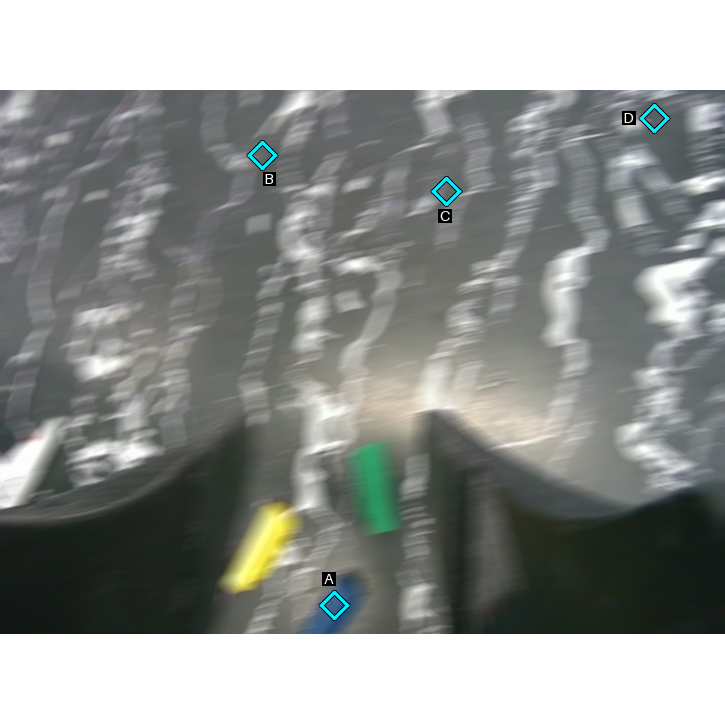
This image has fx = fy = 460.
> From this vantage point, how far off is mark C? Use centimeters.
24.8 centimetres
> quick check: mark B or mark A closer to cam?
mark A
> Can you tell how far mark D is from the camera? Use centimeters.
24.5 centimetres
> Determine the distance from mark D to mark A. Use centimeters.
30.0 centimetres
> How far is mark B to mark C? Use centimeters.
10.8 centimetres
